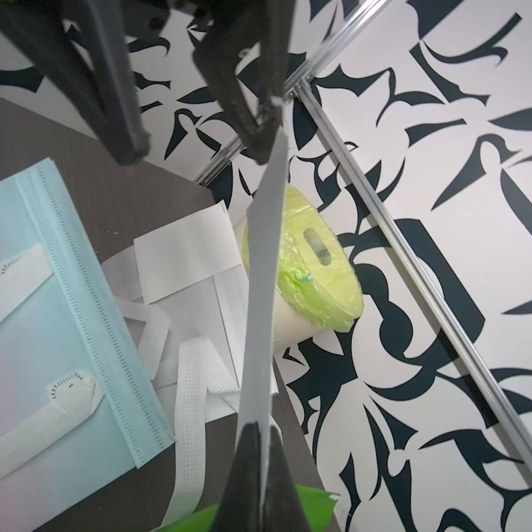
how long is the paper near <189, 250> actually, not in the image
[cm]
approx. 12.6 centimetres

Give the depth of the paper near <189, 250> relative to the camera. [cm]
approx. 35.9 centimetres

